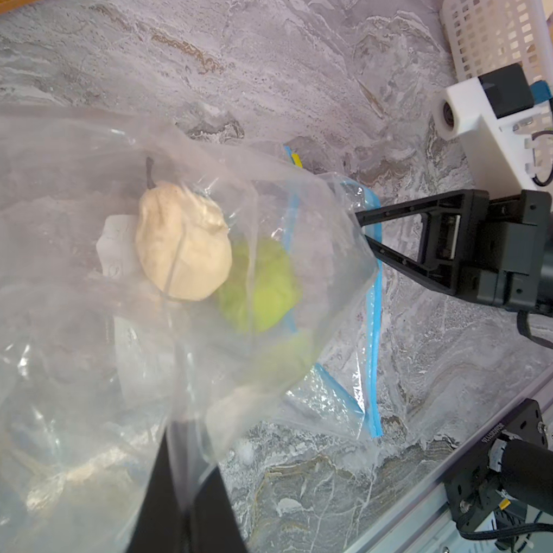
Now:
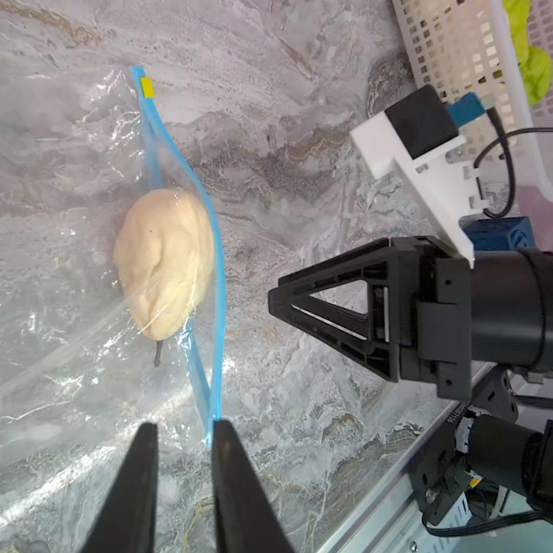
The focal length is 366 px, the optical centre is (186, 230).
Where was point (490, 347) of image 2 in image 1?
moved
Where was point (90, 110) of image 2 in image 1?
[211, 124]
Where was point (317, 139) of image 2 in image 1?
[383, 170]
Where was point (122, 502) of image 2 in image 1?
on the gripper
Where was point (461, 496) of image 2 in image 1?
[491, 514]
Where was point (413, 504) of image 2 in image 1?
[447, 513]
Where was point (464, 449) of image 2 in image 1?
[497, 467]
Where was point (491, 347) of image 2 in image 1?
moved
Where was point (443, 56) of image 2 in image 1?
hidden
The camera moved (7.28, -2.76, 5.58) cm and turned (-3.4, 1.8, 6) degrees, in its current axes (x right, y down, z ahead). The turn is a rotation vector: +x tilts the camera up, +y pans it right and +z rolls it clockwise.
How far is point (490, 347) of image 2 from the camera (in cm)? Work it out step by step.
Same point in image 1: it moved, so can't triangulate
Estimated depth ≈ 18.5 cm
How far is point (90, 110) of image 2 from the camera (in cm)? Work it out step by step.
Same point in image 1: (211, 124)
Lens distortion: small, but non-square pixels can throw off triangulation
Estimated depth ≈ 27.1 cm
